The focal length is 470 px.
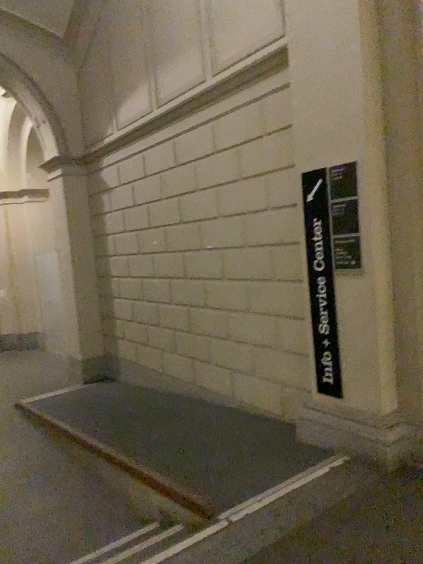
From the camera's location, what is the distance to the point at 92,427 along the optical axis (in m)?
4.16

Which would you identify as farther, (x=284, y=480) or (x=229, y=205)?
(x=229, y=205)

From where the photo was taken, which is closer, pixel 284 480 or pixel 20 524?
pixel 284 480

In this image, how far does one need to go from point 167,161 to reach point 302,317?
2260mm

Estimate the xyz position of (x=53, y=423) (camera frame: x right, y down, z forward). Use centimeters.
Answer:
(-150, 140, 447)

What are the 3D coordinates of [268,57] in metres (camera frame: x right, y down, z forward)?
(0.43, -1.61, 3.45)

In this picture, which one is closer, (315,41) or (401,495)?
(401,495)

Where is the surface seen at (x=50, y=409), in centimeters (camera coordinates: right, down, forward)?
(-167, 140, 490)

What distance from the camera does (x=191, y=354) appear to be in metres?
4.78

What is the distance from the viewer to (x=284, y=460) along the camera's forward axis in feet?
9.82

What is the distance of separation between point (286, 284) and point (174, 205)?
170 cm

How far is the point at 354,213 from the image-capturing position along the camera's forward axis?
281cm

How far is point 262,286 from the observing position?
3.80 m

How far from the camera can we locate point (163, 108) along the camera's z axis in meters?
4.76

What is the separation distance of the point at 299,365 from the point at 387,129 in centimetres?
177

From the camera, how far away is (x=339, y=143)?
9.36 ft

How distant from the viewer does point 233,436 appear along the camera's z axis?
141 inches

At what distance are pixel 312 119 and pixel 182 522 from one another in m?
2.51

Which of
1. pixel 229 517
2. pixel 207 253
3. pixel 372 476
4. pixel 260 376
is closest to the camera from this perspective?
pixel 229 517

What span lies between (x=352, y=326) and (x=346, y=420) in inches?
23.9

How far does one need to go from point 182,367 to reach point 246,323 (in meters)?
1.27

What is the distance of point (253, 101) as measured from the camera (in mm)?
3660

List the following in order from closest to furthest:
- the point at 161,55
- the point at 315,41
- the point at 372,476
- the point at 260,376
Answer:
1. the point at 372,476
2. the point at 315,41
3. the point at 260,376
4. the point at 161,55
